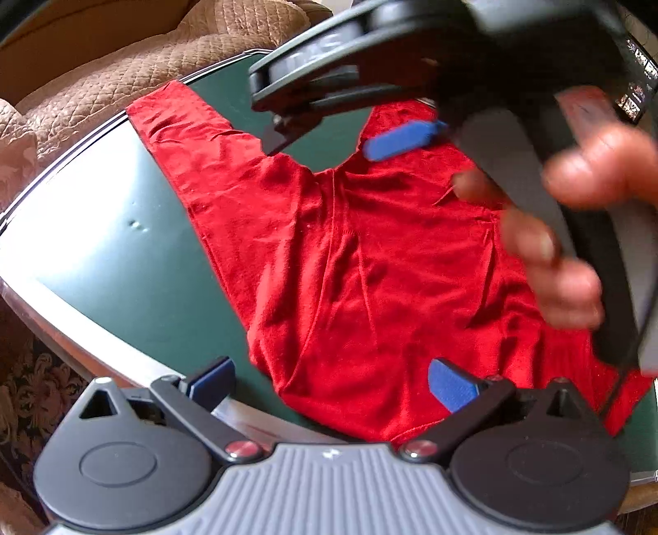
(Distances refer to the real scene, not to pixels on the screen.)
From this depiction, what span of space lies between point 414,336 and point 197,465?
0.537 ft

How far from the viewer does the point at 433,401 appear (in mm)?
171

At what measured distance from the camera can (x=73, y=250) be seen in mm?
160

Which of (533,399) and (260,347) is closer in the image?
(533,399)

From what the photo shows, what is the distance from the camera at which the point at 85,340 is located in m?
0.132

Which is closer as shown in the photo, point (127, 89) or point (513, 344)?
point (513, 344)

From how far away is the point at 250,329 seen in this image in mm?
162

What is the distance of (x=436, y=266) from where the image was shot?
9.18 inches

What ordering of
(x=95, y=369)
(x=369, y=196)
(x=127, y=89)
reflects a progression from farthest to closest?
(x=127, y=89), (x=369, y=196), (x=95, y=369)

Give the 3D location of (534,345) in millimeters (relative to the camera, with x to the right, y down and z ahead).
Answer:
(165, 48, 210)

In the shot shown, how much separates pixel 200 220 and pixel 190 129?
0.135 m

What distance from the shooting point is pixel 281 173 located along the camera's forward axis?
23.2cm

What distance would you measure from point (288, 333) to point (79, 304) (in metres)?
0.138

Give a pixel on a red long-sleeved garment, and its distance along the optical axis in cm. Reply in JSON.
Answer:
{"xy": [369, 267], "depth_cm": 21.2}

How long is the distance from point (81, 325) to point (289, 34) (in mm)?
1288

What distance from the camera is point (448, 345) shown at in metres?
0.196

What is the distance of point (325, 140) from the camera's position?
0.302 metres

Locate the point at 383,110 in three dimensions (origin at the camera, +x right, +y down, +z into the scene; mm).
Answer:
(72, -253, 387)
